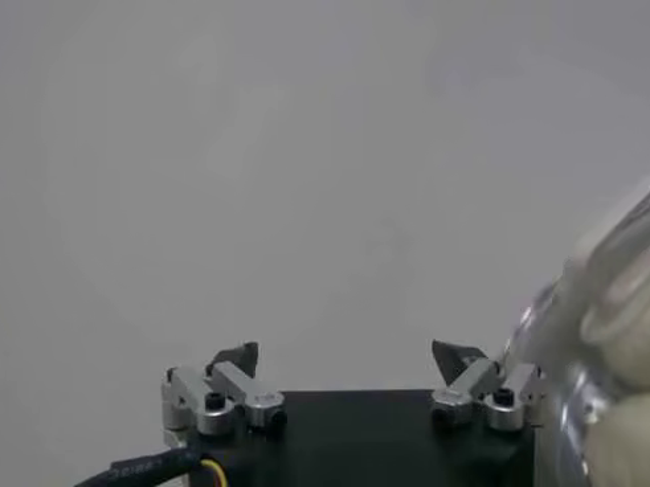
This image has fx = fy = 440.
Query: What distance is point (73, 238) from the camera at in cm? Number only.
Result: 58.9
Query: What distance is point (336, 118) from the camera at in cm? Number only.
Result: 58.0
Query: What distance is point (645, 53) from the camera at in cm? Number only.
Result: 57.3
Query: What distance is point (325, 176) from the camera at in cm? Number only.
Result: 58.3
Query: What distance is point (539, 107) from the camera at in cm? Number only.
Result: 57.6
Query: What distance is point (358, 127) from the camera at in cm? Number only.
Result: 58.0
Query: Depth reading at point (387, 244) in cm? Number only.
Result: 58.4
